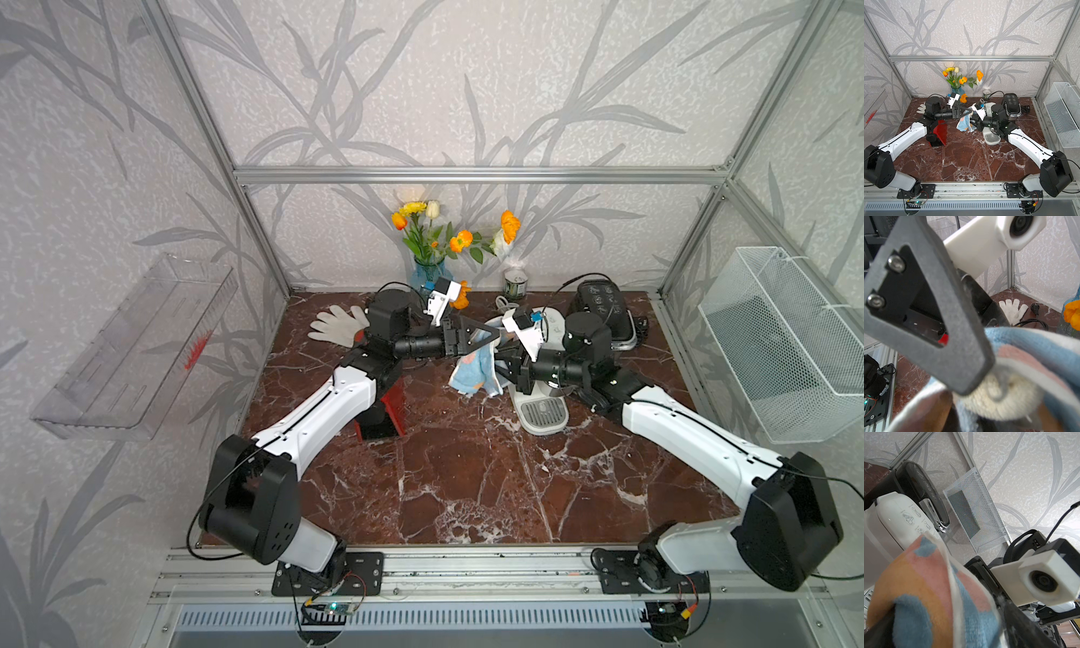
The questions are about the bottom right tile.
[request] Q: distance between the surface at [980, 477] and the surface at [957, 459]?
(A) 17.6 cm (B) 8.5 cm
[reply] (A)
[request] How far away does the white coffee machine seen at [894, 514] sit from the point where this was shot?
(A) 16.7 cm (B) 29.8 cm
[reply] (A)
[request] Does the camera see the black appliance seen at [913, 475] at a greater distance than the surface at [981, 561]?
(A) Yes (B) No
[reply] (A)
